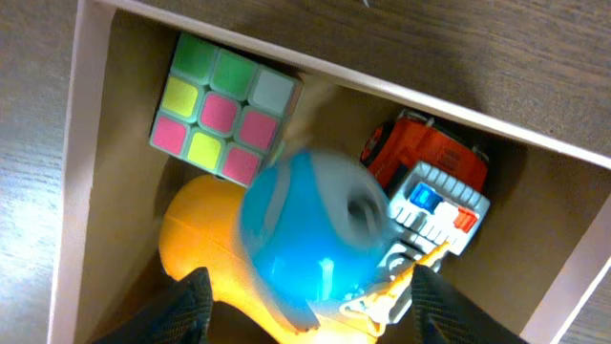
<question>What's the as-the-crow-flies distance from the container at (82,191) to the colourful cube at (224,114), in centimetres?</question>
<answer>Around 6.5 cm.</answer>
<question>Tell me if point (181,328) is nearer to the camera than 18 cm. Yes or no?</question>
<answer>Yes.</answer>
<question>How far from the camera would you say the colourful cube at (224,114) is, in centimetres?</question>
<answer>Around 14.3 cm.</answer>
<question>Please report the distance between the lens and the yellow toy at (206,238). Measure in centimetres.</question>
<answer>Around 15.8 cm.</answer>
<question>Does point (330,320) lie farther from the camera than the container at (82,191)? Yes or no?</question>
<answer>Yes.</answer>
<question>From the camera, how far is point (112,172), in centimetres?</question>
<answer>Around 13.5 cm.</answer>
